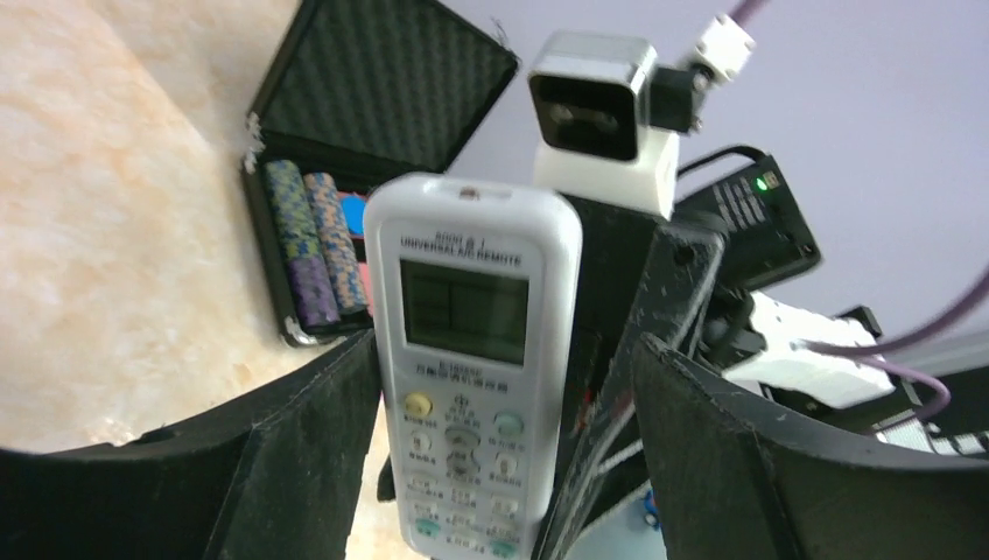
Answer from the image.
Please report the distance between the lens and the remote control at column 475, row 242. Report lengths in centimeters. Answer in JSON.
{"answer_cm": 10.6}
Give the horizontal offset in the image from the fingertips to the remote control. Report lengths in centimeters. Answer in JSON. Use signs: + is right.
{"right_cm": -0.6}
